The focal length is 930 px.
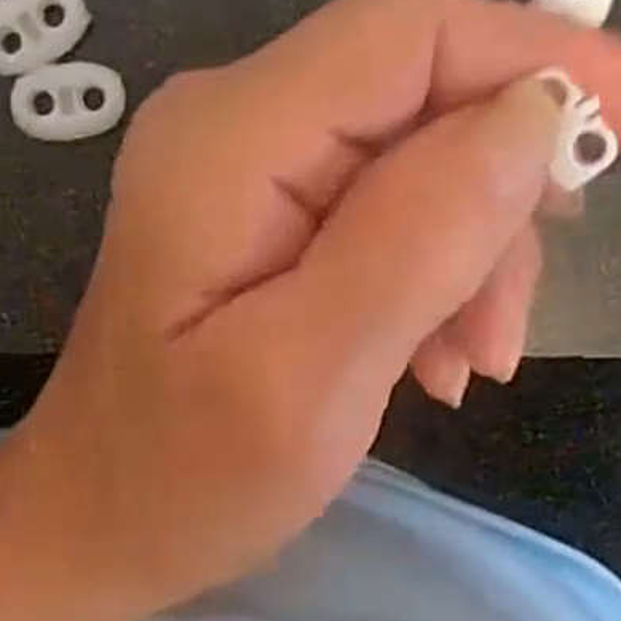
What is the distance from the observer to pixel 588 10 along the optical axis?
0.625 feet

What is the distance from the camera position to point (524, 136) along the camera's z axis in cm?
13.6

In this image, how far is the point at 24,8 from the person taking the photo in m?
0.182

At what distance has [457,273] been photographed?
130 mm

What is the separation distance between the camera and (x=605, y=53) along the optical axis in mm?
160

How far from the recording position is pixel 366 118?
13.3 centimetres

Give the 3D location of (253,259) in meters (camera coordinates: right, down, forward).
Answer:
(-0.008, -0.007, 0.127)

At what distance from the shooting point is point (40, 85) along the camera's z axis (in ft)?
0.605

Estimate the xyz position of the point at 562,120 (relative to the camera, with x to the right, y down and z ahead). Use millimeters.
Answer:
(39, -29, 141)

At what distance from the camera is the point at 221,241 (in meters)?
0.127

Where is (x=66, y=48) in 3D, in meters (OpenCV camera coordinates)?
(-0.050, -0.054, 0.186)

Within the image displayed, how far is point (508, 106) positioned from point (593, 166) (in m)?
0.018

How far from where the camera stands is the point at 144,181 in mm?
131
